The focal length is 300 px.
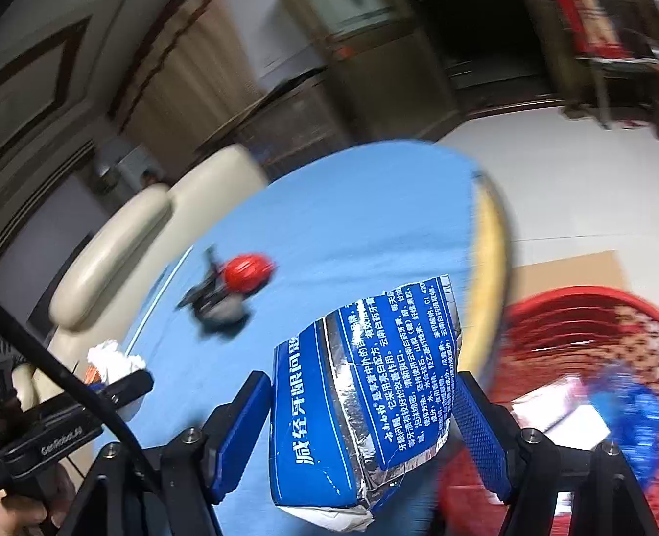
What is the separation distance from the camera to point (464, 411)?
0.292 feet

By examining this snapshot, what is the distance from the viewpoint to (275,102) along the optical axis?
188.3 centimetres

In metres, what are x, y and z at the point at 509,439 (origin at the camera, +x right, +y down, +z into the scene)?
(0.050, 0.047, 0.063)

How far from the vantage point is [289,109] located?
6.253 feet

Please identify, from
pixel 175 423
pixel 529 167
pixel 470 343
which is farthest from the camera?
pixel 529 167

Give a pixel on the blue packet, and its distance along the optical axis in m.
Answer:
[366,389], 0.090 m

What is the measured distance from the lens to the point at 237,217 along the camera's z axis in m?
0.74

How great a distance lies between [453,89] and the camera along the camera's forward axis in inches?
74.02

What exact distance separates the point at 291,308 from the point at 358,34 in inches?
72.34

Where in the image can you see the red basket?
(655, 320)

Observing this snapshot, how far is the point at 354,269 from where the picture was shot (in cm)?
30.5

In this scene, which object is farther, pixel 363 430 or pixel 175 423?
pixel 175 423

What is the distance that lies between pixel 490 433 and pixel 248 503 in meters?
0.19

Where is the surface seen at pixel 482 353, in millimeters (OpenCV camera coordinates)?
(94, 52, 163)

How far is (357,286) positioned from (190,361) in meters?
0.25

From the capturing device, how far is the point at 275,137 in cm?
213.9

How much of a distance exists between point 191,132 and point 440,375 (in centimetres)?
387.3

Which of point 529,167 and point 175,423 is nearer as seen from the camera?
point 175,423

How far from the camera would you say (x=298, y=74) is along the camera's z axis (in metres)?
1.75
